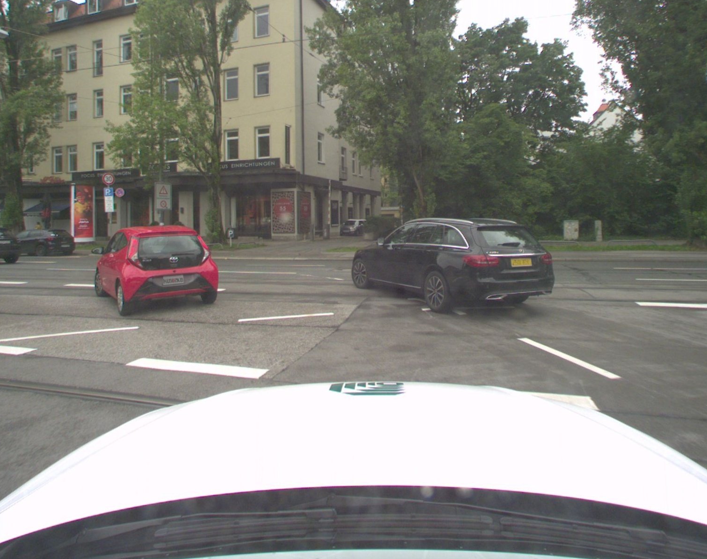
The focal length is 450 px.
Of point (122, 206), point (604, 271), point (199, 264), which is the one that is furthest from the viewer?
point (122, 206)

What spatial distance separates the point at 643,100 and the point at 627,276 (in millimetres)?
11666

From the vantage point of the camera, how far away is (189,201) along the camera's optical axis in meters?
31.8

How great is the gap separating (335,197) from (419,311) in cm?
2946

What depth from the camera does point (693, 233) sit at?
17.7 metres

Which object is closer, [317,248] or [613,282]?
[613,282]

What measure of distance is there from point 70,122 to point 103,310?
36729mm

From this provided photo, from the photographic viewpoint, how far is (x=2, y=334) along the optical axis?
21.5ft

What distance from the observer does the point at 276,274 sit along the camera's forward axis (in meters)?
12.5

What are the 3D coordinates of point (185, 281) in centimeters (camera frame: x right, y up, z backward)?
(-282, 0, -776)

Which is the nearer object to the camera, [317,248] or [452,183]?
[317,248]

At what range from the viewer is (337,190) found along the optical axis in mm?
36239

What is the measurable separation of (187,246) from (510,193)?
2155 centimetres

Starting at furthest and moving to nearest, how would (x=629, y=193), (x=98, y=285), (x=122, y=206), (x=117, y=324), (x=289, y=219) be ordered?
(x=122, y=206) → (x=289, y=219) → (x=629, y=193) → (x=98, y=285) → (x=117, y=324)

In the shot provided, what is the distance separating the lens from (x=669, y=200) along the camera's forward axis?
23040mm

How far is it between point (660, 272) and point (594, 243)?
867 cm

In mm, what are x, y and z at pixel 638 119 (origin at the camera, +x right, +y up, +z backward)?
(15333, 8430, -23118)

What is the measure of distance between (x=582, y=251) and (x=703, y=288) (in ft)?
31.5

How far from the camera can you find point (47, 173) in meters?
38.1

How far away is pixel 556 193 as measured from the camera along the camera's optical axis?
2572 centimetres

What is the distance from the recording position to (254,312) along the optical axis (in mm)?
7646

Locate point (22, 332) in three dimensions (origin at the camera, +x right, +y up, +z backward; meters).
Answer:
(-4.68, -0.70, -6.68)
